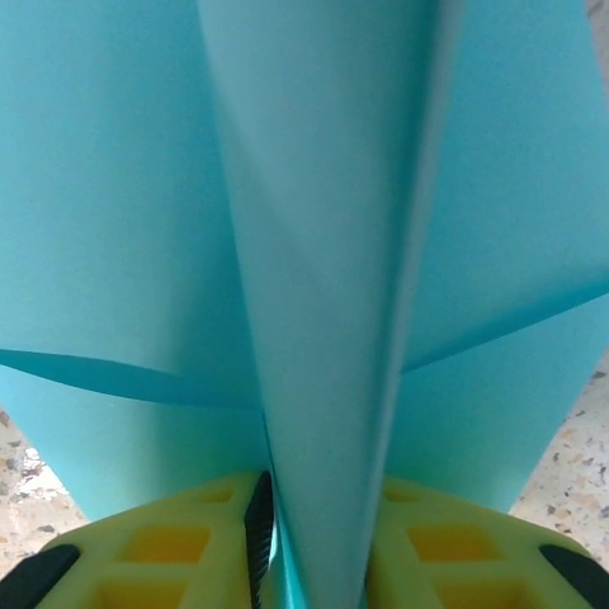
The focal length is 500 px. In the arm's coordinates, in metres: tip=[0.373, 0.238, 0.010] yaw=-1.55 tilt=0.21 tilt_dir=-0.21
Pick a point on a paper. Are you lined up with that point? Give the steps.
Paper: pixel (211, 267)
Where the gripper would land: (306, 494)
Error right in the picture ≈ -0.015 m
Error up in the picture ≈ 0.044 m
Picture right, in the arm's axes = (cos(yaw), sin(yaw)) = (cos(-1.55), sin(-1.55)) = (0.021, -1.000)
Picture up, in the arm's axes = (-sin(yaw), cos(yaw)) = (1.000, 0.021)
Move = error right × picture right + error up × picture up = -0.015 × (0.021, -1.000) + 0.044 × (1.000, 0.021) = (0.044, 0.016) m
Target = tip + move = (0.373, 0.238) + (0.044, 0.016) = (0.417, 0.254) m
Distance to move = √(0.044² + 0.016²) = 0.047 m
Lined up (within 0.02 m)? 0.047 ≥ 0.02, so no
